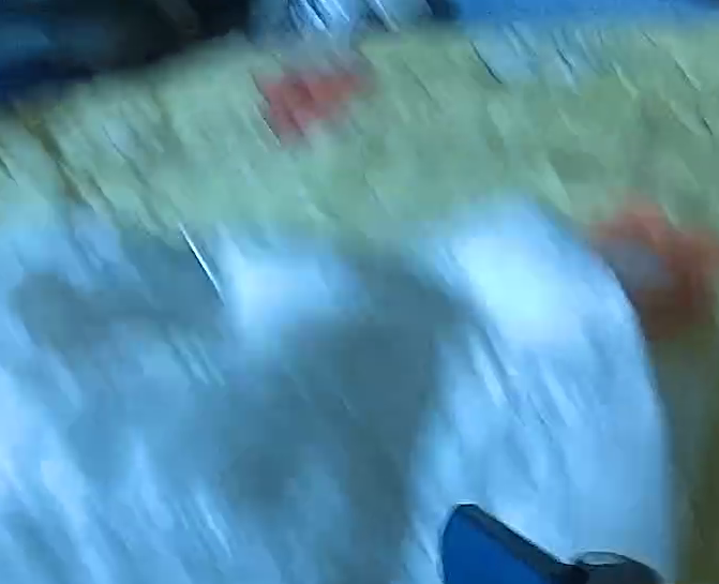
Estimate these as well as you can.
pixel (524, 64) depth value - 588 millimeters
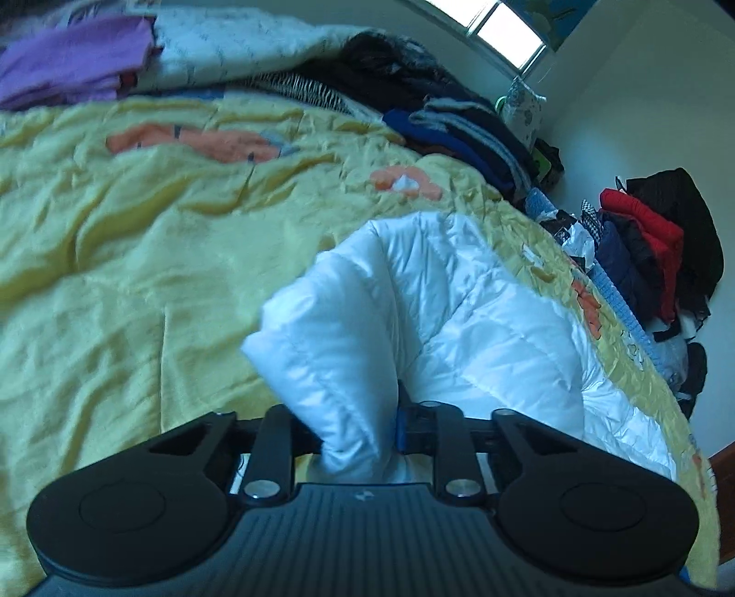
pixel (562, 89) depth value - 1877 millimeters
